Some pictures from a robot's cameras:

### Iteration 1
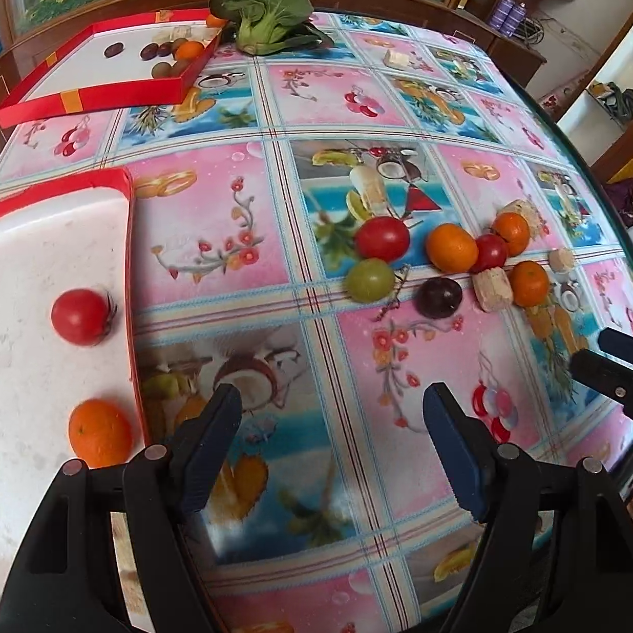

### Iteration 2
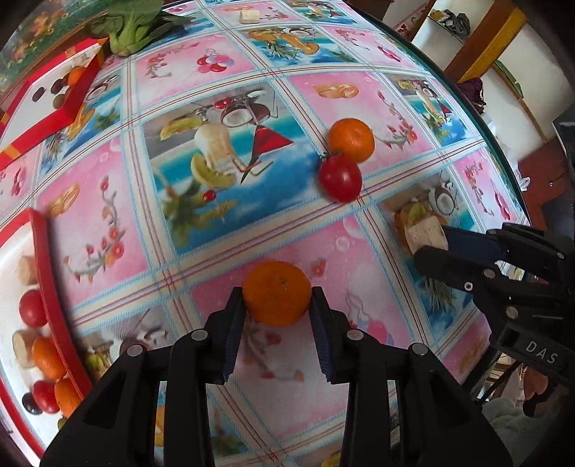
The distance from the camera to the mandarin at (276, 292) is 10.1 cm.
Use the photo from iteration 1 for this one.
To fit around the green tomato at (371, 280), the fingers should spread 3.1 cm.
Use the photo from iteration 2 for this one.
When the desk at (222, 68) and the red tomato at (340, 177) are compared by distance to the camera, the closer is the red tomato.
